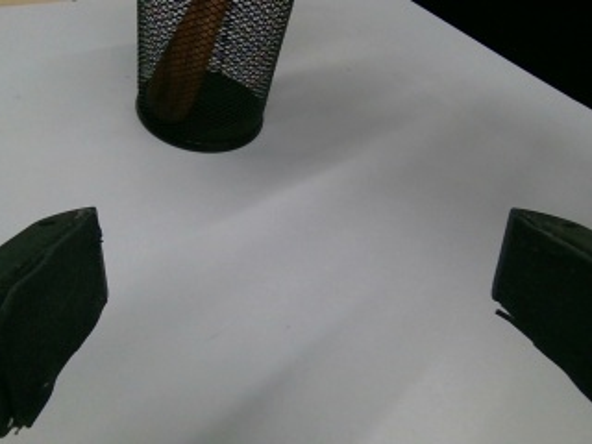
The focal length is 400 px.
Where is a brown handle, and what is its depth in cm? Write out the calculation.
Pixel: (180, 71)
Edges: (167, 48), (206, 64)
Size in the image = √((206 − 167)² + (64 − 48)²) = 42 px
Real size ≈ 2.2 cm
Distance from the camera = focal length × real size ÷ size in the image = 400 × 2.2 ÷ 42 = 21.0 cm
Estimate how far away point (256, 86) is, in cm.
22.6
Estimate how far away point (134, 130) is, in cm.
24.3
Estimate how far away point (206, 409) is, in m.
0.15
